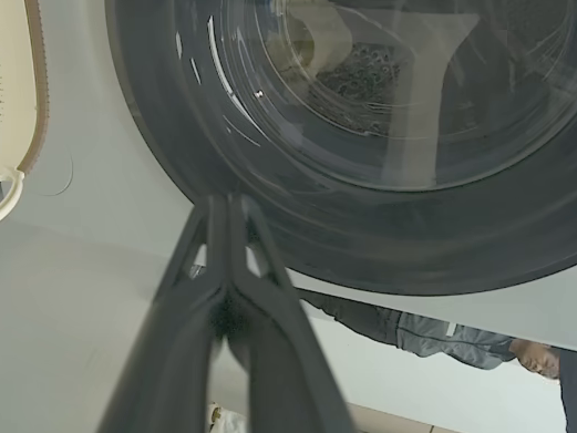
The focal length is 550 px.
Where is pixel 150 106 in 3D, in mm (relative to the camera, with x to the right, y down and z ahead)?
(-121, -95, 461)

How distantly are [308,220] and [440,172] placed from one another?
0.124m

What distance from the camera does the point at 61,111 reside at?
521 mm

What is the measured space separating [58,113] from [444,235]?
0.387 m

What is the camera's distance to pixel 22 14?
1.443 feet

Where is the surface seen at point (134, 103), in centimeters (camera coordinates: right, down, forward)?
(-13.5, -9.8, 45.9)

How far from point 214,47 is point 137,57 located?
75mm

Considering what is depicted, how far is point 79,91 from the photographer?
19.84 inches

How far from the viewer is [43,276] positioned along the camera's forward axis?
857mm

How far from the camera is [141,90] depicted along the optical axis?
1.484 feet

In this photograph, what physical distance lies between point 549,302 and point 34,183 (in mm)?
533

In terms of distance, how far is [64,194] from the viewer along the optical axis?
58.0cm

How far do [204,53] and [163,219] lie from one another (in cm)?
19.2

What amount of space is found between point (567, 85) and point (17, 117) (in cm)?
47.4

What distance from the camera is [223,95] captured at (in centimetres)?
48.9

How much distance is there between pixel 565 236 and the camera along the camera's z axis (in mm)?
454

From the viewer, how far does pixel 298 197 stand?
50.6 cm

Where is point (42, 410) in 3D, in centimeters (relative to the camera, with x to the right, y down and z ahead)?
(-41.3, 32.7, 92.0)
